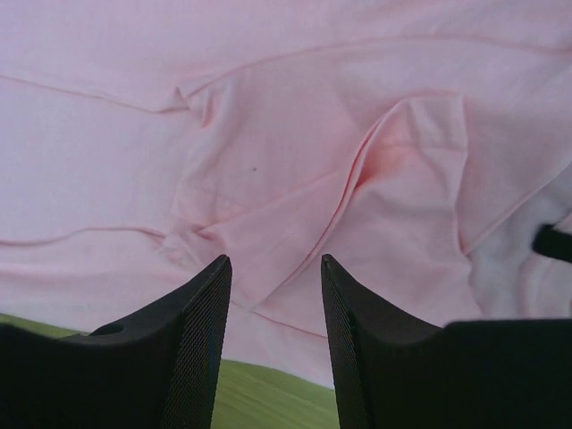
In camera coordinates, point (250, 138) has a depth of twenty-one centimetres.
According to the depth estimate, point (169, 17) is twenty centimetres from the camera.
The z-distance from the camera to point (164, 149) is twenty-two centimetres.
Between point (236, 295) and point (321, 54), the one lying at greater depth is point (236, 295).
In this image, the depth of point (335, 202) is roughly twenty-one centimetres.
